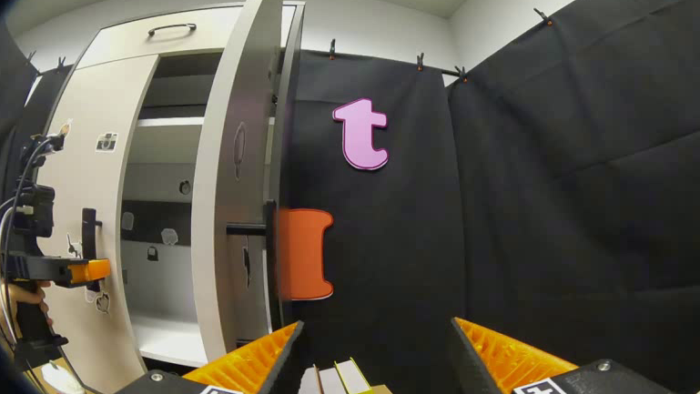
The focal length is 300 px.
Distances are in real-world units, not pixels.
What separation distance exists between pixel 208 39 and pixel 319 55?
479 mm

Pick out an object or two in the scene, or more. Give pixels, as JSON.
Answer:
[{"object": "shoe cabinet", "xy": [108, 156]}]

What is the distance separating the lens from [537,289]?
529 millimetres

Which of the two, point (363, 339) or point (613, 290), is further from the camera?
point (363, 339)

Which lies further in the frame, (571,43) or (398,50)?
(398,50)

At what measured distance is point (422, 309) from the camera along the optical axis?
67.6 centimetres

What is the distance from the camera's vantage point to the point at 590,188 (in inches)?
16.89

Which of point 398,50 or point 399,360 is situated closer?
point 399,360

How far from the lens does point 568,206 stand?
48.2 cm

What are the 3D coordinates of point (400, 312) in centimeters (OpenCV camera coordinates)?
(12.0, 32.3, 65.7)

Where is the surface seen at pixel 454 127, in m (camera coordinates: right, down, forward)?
(0.327, -0.247, 0.850)

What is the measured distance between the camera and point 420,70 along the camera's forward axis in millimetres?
839

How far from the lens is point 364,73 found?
0.765 metres

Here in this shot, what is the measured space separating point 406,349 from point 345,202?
45.3 centimetres

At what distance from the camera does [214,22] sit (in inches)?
12.44

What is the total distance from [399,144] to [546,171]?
38.7cm

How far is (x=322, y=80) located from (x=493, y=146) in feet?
1.676

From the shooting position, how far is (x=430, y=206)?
745 mm
